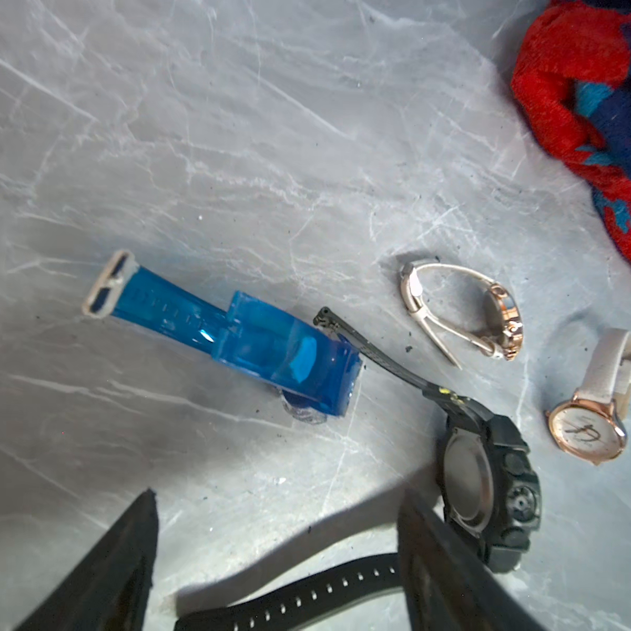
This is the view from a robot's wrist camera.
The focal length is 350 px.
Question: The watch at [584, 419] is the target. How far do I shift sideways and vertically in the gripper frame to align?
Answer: 15.3cm to the right, 3.9cm down

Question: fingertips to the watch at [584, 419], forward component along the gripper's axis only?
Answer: Approximately 7.3cm

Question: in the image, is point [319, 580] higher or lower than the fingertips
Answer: Lower

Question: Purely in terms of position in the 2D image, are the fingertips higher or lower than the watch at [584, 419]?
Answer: Lower

